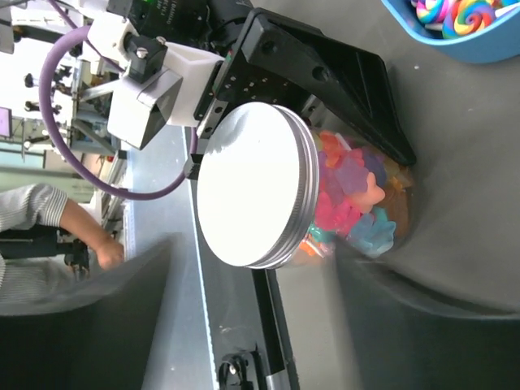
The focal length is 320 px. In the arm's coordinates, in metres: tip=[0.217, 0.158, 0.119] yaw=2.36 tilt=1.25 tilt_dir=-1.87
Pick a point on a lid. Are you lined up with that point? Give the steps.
Lid: at (257, 188)
Where the gripper would land if lowered vertically: (259, 240)
Error right in the image ≈ -0.001 m
Error up in the image ≈ 0.025 m
Image right, in the arm's axes = (cos(yaw), sin(yaw)) = (cos(2.36), sin(2.36)) = (-0.710, 0.704)
Image up, in the arm's axes = (-sin(yaw), cos(yaw)) = (-0.704, -0.710)
Move = error right × image right + error up × image up = -0.001 × (-0.710, 0.704) + 0.025 × (-0.704, -0.710) = (-0.017, -0.018) m
New position = tip + move = (0.217, 0.158) + (-0.017, -0.018) = (0.200, 0.140) m
Length of the move = √((-0.017)² + (-0.018)²) = 0.025 m
Lined up (within 0.02 m)? 0.025 ≥ 0.02, so no
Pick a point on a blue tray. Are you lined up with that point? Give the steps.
Blue tray: at (496, 44)
Where the gripper would land if lowered vertically: (259, 240)
Error right in the image ≈ 0.078 m
Error up in the image ≈ 0.090 m
Image right, in the arm's axes = (cos(yaw), sin(yaw)) = (cos(2.36), sin(2.36)) = (-0.710, 0.704)
Image up, in the arm's axes = (-sin(yaw), cos(yaw)) = (-0.704, -0.710)
Move = error right × image right + error up × image up = 0.078 × (-0.710, 0.704) + 0.090 × (-0.704, -0.710) = (-0.119, -0.009) m
New position = tip + move = (0.217, 0.158) + (-0.119, -0.009) = (0.098, 0.149) m
Length of the move = √((-0.119)² + (-0.009)²) = 0.119 m
Lined up (within 0.02 m)? 0.119 ≥ 0.02, so no
